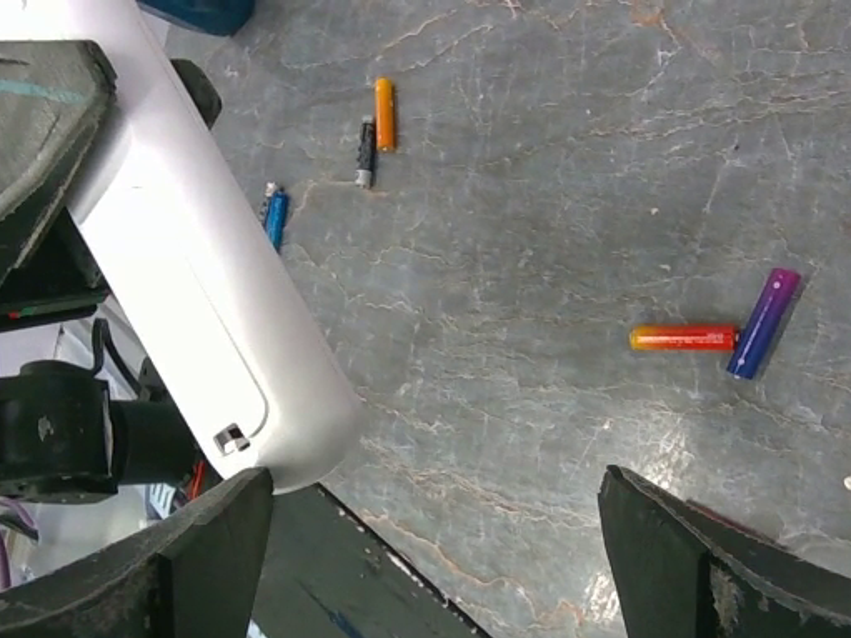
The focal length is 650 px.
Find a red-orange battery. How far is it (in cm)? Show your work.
Location: (650, 337)
Edge pixels: (630, 338), (738, 338)
Apparent span = 738 - 630 = 108 px
True span: about 4.3 cm
Depth = focal length * true span / apparent span = 650 * 4.3 / 108 = 25.9 cm
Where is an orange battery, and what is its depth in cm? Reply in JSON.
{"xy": [383, 87], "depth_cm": 38.6}
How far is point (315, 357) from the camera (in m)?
0.145
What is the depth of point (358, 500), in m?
0.395
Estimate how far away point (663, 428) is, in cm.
27.7
